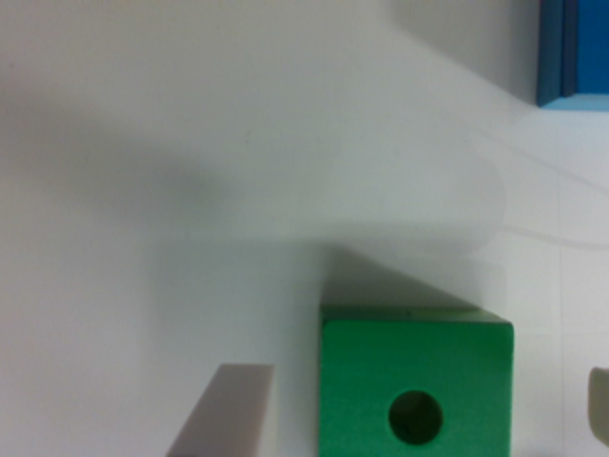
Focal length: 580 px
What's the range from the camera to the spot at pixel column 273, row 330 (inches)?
8.3 in
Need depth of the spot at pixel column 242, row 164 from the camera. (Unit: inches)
8.2 in
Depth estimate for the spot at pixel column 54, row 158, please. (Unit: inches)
8.2 in
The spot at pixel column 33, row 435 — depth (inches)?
8.3 in
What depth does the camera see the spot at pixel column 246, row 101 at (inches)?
8.2 in
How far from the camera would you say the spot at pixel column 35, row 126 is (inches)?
8.2 in
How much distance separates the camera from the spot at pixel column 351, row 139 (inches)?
8.2 in
